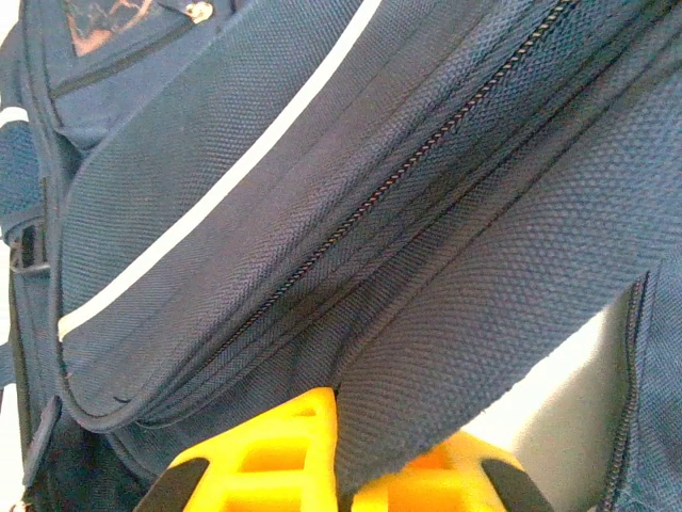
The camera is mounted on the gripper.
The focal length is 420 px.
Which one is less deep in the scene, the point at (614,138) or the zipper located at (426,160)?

the point at (614,138)

